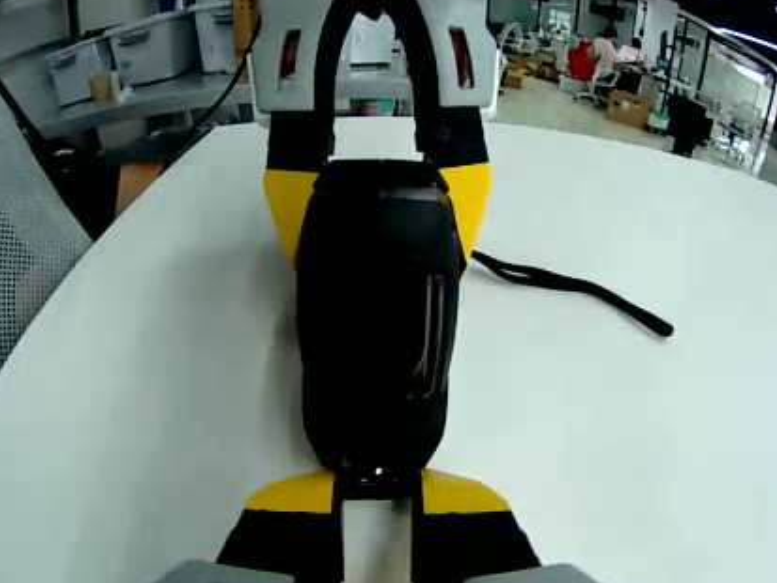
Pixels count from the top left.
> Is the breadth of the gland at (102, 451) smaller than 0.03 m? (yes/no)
I don't see the gland anywhere in the frame.
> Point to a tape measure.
I'd need a view that shows the tape measure, and this one doesn't.
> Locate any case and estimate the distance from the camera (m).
(377, 307), 0.095 m
